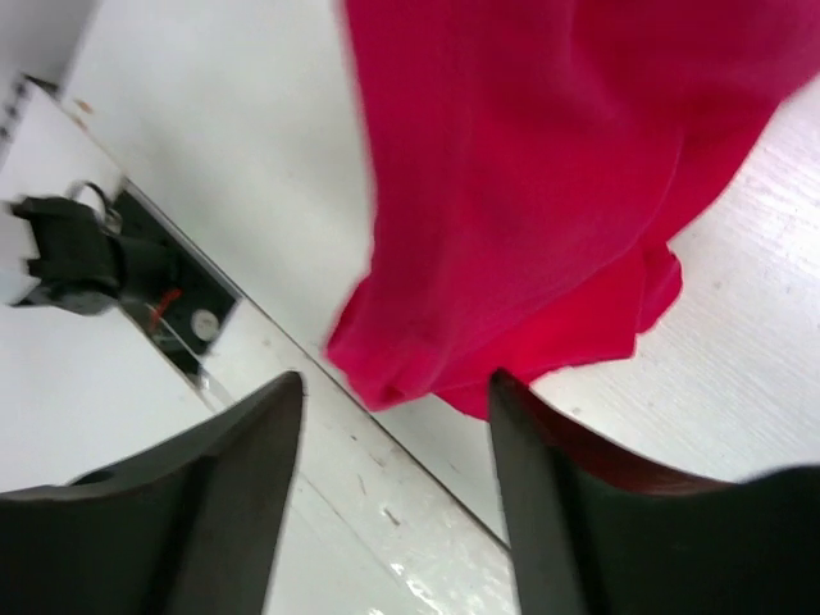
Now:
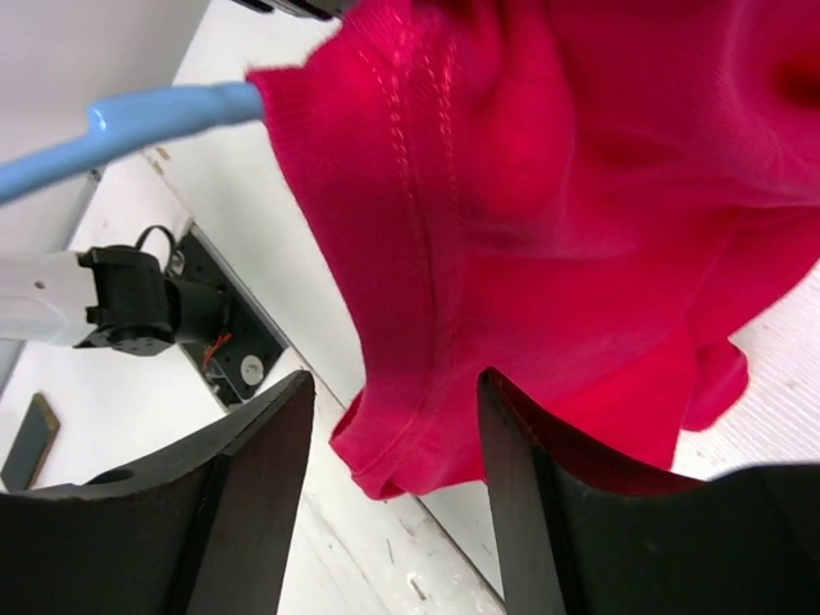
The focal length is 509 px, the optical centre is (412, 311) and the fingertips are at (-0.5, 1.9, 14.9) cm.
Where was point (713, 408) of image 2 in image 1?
[654, 310]
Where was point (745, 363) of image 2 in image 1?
[679, 267]
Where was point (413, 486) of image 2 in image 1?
[412, 387]
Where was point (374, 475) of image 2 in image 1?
[373, 379]
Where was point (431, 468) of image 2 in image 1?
[433, 361]
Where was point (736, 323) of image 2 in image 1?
[674, 230]
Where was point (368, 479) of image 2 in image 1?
[367, 384]
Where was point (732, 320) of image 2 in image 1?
[672, 227]
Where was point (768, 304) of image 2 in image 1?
[698, 213]
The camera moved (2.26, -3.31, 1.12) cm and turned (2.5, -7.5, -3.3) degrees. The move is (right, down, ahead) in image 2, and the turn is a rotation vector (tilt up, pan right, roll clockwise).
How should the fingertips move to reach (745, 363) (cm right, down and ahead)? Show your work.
Match in image 1: (679, 267)
Lens distortion: small
Without the rotation = (679, 267) rotated by (-2.5, 7.5, 3.3) degrees = (772, 305)
Disparity in y = 305 - 363 = -58 px
Pixels from centre = 305 - 311 = -6 px
Depth = (focal length · move down - pixels from centre · move ahead) / disparity = (509 · (-3.31) - (-6) · 1.12) / (-58) = (-1684.79 - (-6.72)) / (-58) = -1678.07 / (-58) = 28.9 cm
Right of the camera ≈ 19.2 cm
Down from the camera ≈ 3.0 cm
Offset = (right, down, depth) - fingertips = (19.2, 3.0, 28.9) - (-0.5, 1.9, 14.9) = (19.7, 1.1, 14.0) cm
Between the fingers? no
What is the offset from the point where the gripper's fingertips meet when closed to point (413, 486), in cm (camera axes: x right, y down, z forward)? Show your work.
Match in image 1: (412, 387)
Lens distortion: small
Without the rotation = (412, 387) rotated by (-2.5, 7.5, 3.3) degrees = (474, 412)
Disparity in y = 412 - 486 = -74 px
Pixels from centre = 412 - 311 = 101 px
Depth = (focal length · move down - pixels from centre · move ahead) / disparity = (509 · (-3.31) - 101 · 1.12) / (-74) = (-1684.79 - 113.12) / (-74) = -1797.91 / (-74) = 24.3 cm
Right of the camera = (x - centre x) · depth / focal length = (413 - 412) · 24.3 / 509 = 0.0 cm
Down from the camera = (y - centre y) · depth / focal length = (486 - 311) · 24.3 / 509 = 8.4 cm
Offset = (right, down, depth) - fingertips = (0.0, 8.4, 24.3) - (-0.5, 1.9, 14.9) = (0.5, 6.5, 9.4) cm
Between the fingers? no
